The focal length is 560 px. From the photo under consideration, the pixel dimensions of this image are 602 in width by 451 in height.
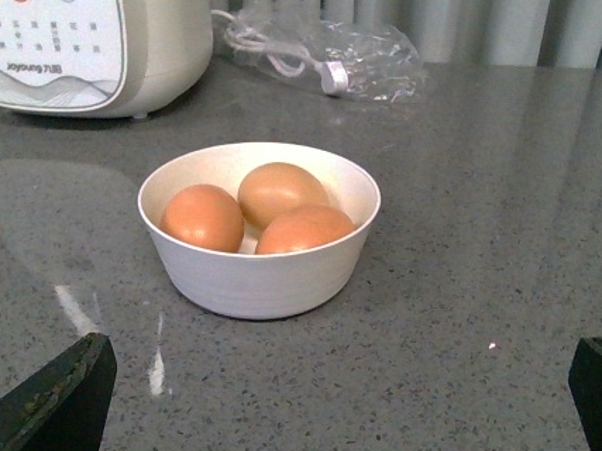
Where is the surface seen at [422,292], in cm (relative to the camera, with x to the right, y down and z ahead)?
(6.1, 3.4, 28.7)

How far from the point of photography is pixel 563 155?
1.463 feet

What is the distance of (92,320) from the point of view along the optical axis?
0.857 ft

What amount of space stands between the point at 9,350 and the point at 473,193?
293mm

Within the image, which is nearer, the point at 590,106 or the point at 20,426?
the point at 20,426

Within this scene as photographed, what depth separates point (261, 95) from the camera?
1.816 feet

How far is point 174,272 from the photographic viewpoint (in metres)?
0.260

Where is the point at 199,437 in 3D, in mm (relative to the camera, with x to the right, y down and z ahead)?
(-38, 79, 207)

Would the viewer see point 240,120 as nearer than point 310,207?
No

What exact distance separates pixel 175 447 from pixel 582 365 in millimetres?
152

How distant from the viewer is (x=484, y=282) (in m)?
0.296

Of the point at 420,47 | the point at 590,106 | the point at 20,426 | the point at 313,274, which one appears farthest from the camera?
the point at 420,47

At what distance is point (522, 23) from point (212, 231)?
0.553 metres

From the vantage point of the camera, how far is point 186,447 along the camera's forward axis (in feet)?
0.667

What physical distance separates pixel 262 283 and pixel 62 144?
0.275 meters

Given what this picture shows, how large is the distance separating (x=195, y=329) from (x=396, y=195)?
17.9 cm

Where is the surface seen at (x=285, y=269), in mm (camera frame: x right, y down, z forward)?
(-7, 19, 236)

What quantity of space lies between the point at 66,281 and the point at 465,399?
0.659 feet

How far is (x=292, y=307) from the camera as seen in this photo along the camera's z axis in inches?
10.09

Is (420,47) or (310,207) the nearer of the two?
(310,207)

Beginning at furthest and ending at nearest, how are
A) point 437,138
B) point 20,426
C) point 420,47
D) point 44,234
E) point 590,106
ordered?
1. point 420,47
2. point 590,106
3. point 437,138
4. point 44,234
5. point 20,426

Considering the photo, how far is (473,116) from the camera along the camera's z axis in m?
0.519

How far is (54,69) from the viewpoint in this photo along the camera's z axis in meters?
0.421
